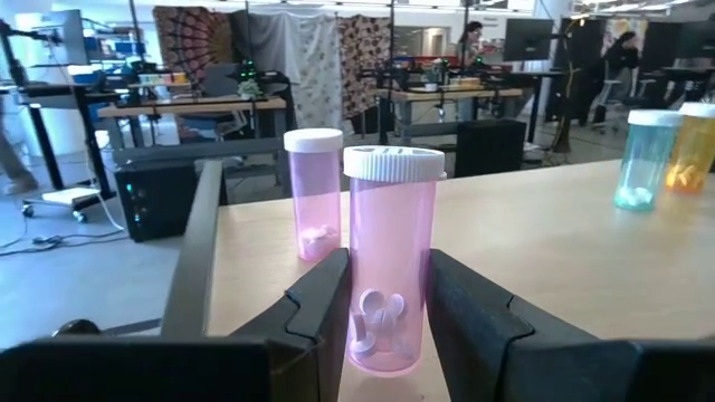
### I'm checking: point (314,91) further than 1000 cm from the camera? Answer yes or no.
no

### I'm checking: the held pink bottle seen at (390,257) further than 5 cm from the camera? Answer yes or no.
yes

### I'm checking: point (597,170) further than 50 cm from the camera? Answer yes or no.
no

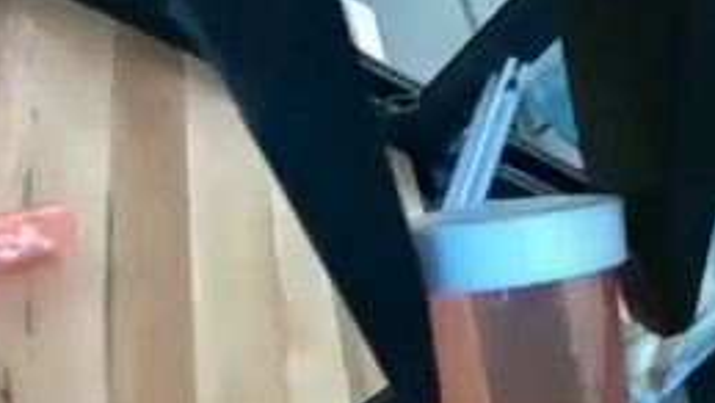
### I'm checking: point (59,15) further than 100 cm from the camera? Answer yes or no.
no

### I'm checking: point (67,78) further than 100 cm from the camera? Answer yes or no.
no

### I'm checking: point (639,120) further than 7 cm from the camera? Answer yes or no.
yes

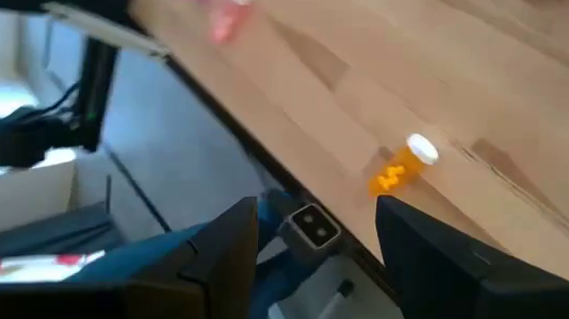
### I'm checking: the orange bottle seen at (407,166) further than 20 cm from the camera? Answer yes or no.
yes

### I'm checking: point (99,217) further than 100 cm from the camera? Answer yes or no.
yes

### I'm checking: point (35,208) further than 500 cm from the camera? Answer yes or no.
no

